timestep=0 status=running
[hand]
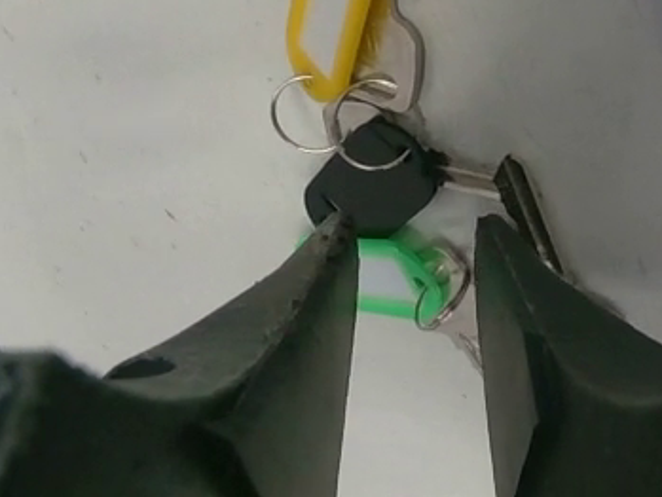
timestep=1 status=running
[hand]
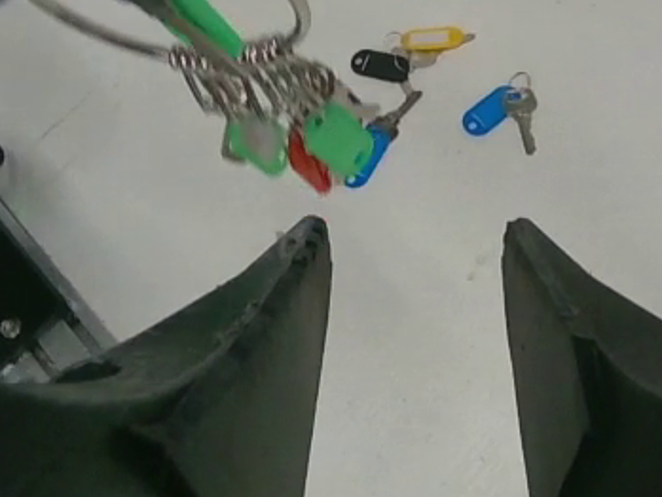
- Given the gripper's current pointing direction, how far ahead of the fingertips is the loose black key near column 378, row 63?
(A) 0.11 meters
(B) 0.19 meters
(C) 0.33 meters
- C
